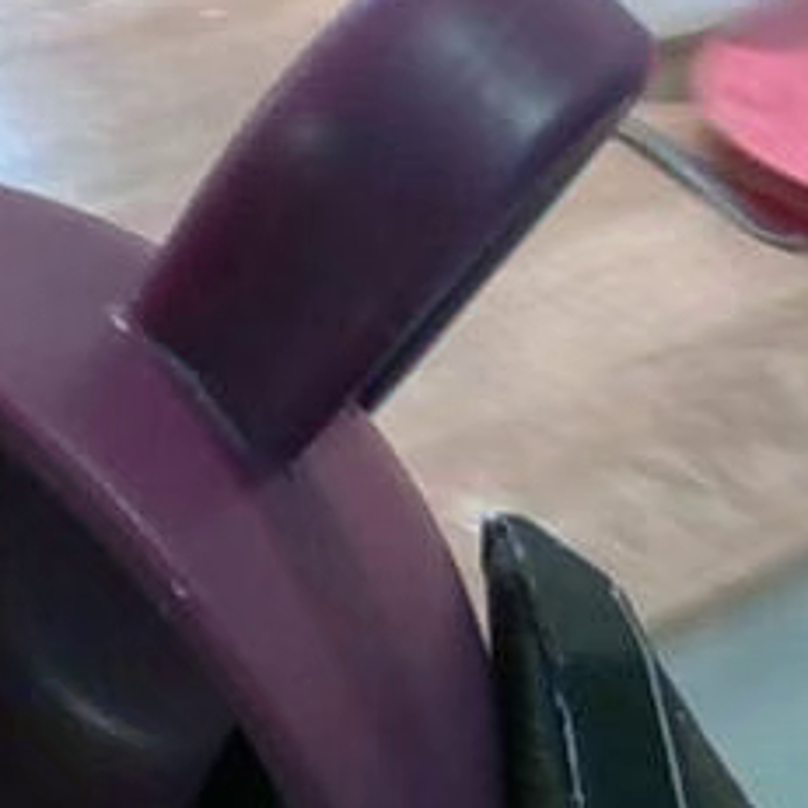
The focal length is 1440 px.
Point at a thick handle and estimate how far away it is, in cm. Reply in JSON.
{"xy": [407, 152], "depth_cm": 7.0}
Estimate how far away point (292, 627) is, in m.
0.066
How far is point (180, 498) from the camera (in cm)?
6.5
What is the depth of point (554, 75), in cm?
7.2
